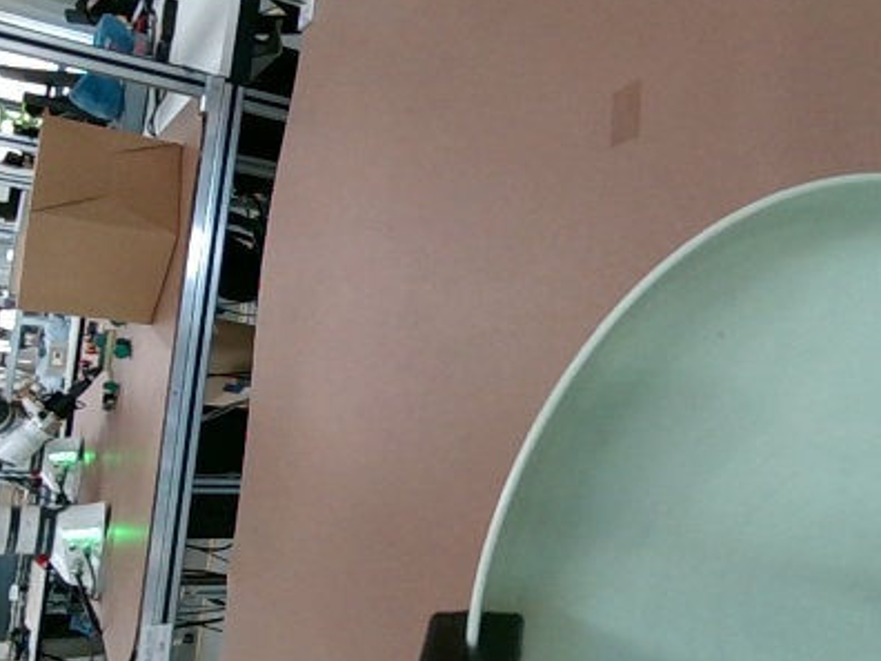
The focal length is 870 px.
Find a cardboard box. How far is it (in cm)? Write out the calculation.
Pixel: (96, 241)
Opposite edges: (82, 314), (121, 131)
Apparent span = √((121 − 82)² + (314 − 131)²) = 187 px
Actual span ≈ 37.2 cm
Depth = focal length × actual span / apparent span = 870 × 37.2 / 187 = 173.1 cm
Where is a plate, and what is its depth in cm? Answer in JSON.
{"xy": [844, 515], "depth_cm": 16.9}
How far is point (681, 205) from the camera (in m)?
0.379
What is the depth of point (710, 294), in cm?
15.3
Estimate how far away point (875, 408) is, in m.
0.168
